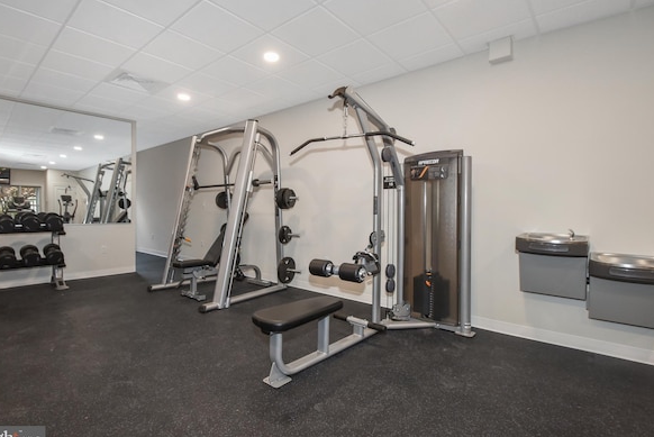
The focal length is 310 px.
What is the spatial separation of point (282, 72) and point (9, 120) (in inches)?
171

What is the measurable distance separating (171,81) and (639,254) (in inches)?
190

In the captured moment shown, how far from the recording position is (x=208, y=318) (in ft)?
10.6

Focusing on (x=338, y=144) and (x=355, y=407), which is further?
(x=338, y=144)

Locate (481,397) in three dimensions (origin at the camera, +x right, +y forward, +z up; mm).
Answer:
(937, 1898, -1083)

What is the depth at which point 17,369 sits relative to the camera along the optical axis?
85.1 inches

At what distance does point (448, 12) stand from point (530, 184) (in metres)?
1.59

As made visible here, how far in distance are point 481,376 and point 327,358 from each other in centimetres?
108

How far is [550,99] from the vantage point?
8.56 ft

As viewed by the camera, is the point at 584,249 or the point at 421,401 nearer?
the point at 421,401

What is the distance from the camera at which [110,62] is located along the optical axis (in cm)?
318

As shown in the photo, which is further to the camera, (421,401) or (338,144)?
(338,144)

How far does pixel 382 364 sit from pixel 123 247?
513 centimetres

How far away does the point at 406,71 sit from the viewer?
11.1ft

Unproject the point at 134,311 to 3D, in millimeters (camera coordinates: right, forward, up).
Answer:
(-2120, 3410, -1021)

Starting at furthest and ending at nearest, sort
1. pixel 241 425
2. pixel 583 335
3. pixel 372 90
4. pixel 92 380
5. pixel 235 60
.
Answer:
pixel 372 90, pixel 235 60, pixel 583 335, pixel 92 380, pixel 241 425

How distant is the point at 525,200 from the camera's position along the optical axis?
2.74 m

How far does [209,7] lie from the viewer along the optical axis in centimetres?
230

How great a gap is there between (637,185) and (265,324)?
2.85m

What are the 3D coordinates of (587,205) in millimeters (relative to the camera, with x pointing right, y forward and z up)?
(2086, 2472, 111)

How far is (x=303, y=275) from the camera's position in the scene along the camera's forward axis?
4.50 metres

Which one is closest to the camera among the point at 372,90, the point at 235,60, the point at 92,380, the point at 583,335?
the point at 92,380

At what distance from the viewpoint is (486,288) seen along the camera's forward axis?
295cm
